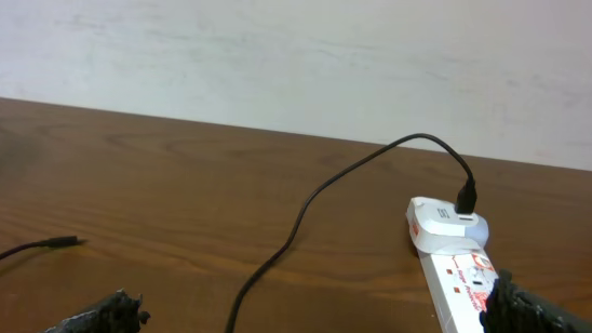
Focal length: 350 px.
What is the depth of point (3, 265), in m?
0.310
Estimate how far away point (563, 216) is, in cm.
45.0
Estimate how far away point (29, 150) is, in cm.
48.3
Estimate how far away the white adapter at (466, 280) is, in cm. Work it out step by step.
Actual span ≈ 6.0 cm
Endpoints: (430, 292), (494, 271)
Span in the image = √((494 - 430)² + (292 - 271)²) = 67 px
Distance from the camera = focal length × actual span / span in the image = 350 × 6.0 / 67 = 31.3 cm
